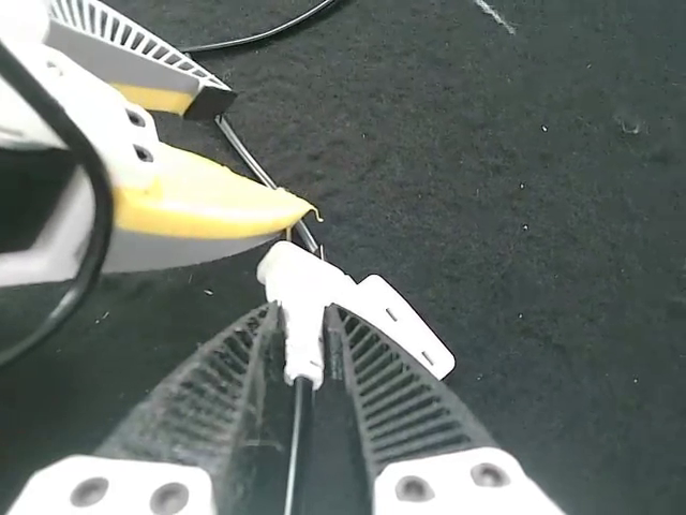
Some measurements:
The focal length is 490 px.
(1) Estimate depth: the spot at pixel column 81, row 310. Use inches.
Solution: 7.6 in from the camera.
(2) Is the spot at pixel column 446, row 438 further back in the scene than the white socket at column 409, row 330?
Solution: no
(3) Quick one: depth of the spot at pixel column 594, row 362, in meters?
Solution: Depth: 0.217 m.
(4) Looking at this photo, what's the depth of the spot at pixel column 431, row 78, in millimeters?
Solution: It's 262 mm away.
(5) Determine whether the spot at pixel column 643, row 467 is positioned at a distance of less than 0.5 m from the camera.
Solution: yes
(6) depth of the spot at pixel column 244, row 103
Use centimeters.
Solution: Roughly 23.9 cm.
